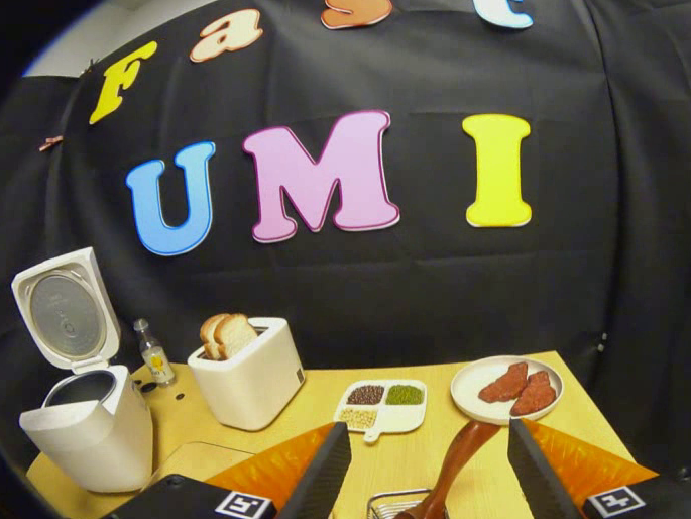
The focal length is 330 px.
Could you check if the surface at (503, 208) is closer to the camera than 51 cm?
Answer:
no
depth from camera for the surface at (553, 248)
Tell me briefly.
Answer:
About 66.0 cm from the camera.
How far does the surface at (391, 59) lie from the point of view of this shot? Answer in a sentence.
Answer:
It's about 64.9 cm away.
Depth estimate for the surface at (460, 332), please. Answer in a sentence.
Answer:
The depth is 73.3 cm.
